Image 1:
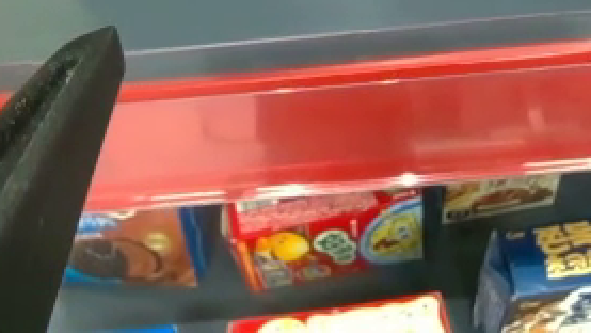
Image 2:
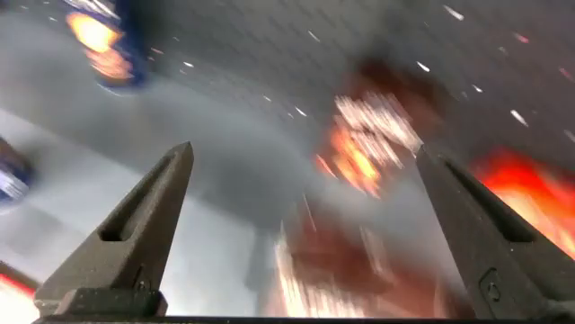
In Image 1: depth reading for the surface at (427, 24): 19.5 centimeters.
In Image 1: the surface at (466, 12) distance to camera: 19.6 centimeters.
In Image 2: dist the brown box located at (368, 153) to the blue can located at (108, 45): 34.4 centimeters.
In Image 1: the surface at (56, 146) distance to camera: 10.0 centimeters.
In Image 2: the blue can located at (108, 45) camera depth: 35.8 centimeters.
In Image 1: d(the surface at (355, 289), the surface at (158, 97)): 40.7 centimeters.
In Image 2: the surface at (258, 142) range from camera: 41.3 centimeters.
